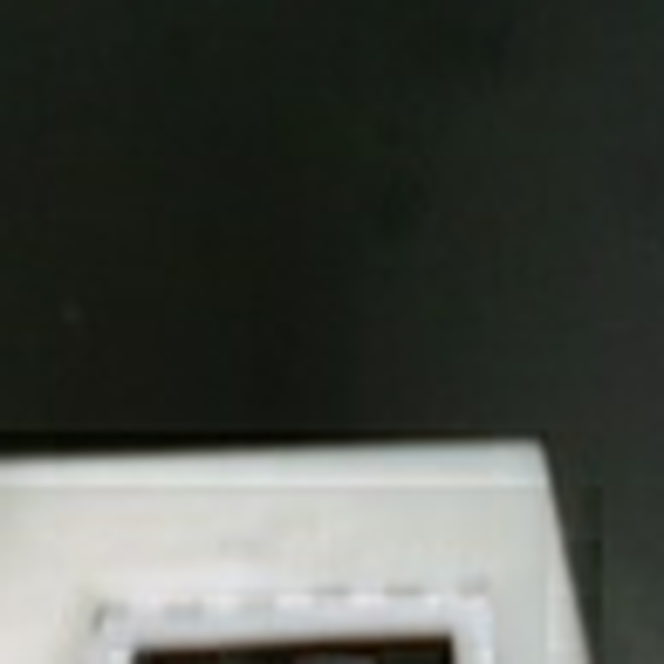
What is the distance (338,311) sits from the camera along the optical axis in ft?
0.413

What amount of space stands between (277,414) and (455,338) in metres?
0.022

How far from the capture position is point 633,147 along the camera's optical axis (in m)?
0.121

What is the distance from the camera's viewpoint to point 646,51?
119 mm

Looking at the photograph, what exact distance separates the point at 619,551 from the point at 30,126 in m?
0.074

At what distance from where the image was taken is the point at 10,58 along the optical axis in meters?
0.123

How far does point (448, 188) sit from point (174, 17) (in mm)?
32

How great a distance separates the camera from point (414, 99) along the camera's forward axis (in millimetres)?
121

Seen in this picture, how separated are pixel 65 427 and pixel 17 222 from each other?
1.5 cm

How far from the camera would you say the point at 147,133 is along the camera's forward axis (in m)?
0.123

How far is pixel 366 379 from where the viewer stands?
0.418 ft

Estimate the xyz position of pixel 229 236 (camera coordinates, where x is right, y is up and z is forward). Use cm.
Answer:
(-1.2, 0.6, 12.5)

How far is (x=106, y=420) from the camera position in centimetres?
13.0

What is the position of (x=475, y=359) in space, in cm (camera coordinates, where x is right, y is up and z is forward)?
(1.7, -0.2, 12.6)

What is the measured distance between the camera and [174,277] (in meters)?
0.126

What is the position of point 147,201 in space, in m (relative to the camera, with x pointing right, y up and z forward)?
(-0.021, 0.008, 0.125)
